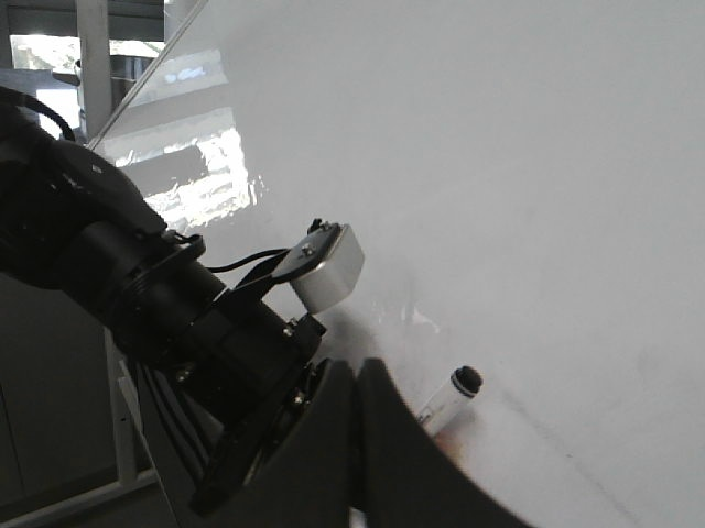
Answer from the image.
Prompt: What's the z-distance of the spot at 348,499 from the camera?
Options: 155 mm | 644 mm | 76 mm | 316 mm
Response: 76 mm

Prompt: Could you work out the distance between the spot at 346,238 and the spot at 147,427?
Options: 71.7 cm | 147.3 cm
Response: 71.7 cm

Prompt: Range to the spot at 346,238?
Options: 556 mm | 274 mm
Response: 274 mm

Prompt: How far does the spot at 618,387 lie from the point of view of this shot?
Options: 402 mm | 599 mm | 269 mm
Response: 269 mm

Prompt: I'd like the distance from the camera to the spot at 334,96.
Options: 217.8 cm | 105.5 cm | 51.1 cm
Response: 51.1 cm

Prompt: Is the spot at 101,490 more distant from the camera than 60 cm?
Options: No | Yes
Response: Yes

